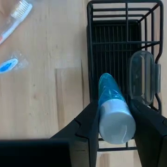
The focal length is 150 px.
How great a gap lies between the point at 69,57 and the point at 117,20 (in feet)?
0.313

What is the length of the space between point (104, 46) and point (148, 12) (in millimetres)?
84

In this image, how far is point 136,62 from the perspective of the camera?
0.538ft

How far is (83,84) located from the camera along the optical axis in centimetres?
25.1

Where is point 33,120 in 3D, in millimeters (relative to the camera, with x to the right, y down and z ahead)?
(-83, 63, 265)

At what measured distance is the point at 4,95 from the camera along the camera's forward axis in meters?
0.263

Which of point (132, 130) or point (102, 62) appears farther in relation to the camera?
point (102, 62)

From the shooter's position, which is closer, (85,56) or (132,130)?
(132,130)

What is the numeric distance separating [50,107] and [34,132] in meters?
0.052

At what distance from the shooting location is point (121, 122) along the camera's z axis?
0.084 metres

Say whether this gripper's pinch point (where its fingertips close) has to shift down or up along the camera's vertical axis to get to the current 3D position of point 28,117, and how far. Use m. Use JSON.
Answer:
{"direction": "down", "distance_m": 0.039}

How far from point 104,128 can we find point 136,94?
98 millimetres

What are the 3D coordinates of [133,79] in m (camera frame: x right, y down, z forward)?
(0.058, -0.004, 0.168)

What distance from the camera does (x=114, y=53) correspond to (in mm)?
233

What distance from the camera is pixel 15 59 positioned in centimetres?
25.0

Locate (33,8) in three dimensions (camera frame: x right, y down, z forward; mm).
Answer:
(-75, -115, 240)

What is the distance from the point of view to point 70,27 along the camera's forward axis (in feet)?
0.786

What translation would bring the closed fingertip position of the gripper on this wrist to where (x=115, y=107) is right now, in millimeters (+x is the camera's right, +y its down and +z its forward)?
(-5, -3, -19)

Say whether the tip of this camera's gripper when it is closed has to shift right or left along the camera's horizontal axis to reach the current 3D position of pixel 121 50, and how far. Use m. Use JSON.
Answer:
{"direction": "right", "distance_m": 0.035}

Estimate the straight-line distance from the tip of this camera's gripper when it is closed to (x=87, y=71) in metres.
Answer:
0.146

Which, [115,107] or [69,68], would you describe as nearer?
[115,107]

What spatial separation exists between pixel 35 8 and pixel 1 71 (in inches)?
4.25

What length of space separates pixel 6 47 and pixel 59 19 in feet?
0.312

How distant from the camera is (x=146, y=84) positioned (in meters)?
0.164

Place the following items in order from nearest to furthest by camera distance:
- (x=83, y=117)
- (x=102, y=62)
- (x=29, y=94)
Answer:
(x=83, y=117) < (x=102, y=62) < (x=29, y=94)

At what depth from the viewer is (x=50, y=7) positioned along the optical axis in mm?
238

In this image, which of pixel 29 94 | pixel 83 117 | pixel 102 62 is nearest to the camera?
pixel 83 117
